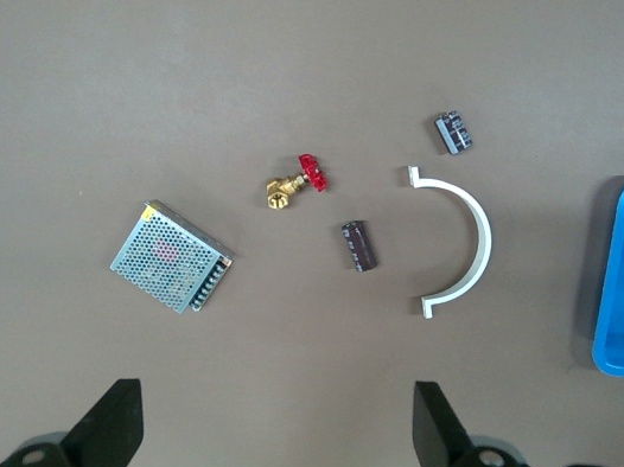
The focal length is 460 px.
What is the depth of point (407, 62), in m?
0.565
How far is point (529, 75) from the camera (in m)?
0.564
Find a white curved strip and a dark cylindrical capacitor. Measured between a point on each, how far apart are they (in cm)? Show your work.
White curved strip: pixel (481, 262), depth ≈ 58.7 cm
Dark cylindrical capacitor: pixel (354, 230), depth ≈ 58.4 cm
Difference across the image ≈ 16.8 cm
Depth difference = 58.7 - 58.4 = 0.3 cm
Distance = sqrt(difference across the image^2 + depth difference^2) = sqrt(16.8^2 + 0.3^2) = 16.8 cm
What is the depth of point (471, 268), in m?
0.596
